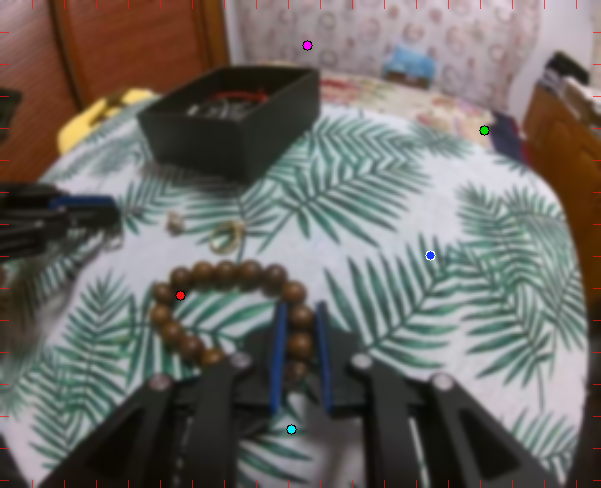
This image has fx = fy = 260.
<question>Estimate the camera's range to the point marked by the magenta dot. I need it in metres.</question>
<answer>1.640</answer>
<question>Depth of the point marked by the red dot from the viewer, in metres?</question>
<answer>0.141</answer>
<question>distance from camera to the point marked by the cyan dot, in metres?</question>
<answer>0.097</answer>
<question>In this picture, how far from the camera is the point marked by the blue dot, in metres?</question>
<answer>0.149</answer>
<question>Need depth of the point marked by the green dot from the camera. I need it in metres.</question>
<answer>0.840</answer>
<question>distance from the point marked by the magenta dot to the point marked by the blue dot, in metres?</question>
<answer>2.161</answer>
